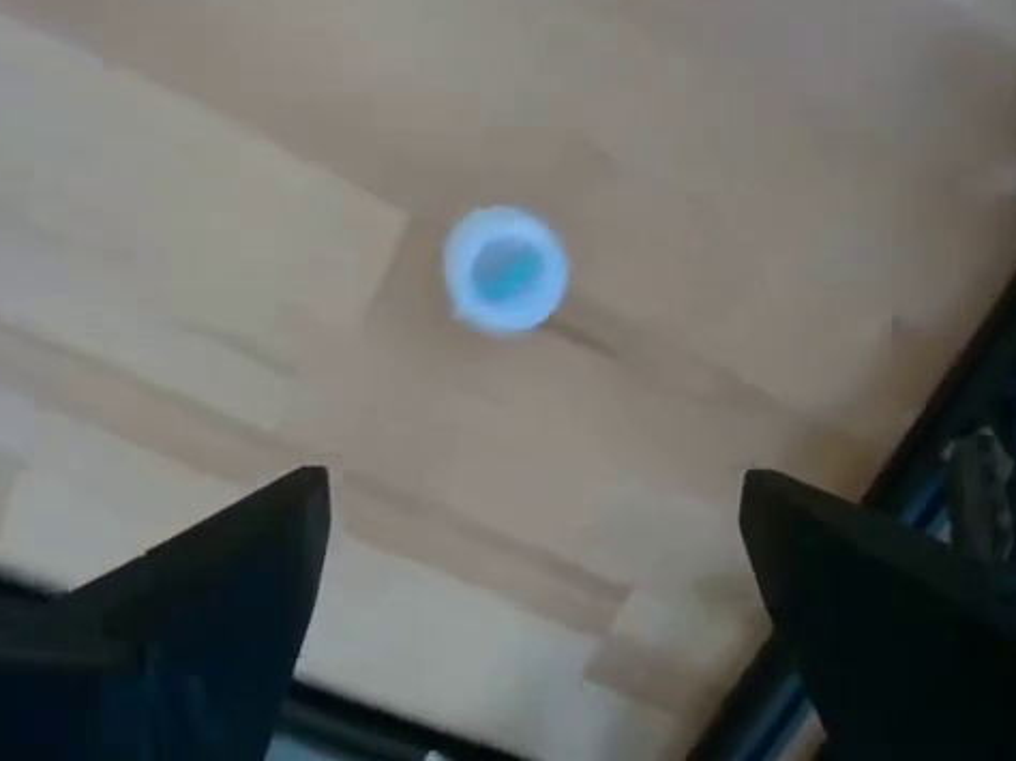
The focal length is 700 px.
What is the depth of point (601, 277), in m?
0.245
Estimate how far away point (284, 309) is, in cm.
24.1
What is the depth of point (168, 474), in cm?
25.5
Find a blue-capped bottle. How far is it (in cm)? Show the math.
Location: (506, 269)
Endpoints: (444, 277), (569, 261)
Apparent span = sqrt((569 - 444)^2 + (277 - 261)^2) = 126 px
Actual span ≈ 3.3 cm
Depth = focal length * actual span / apparent span = 700 * 3.3 / 126 = 18.3 cm
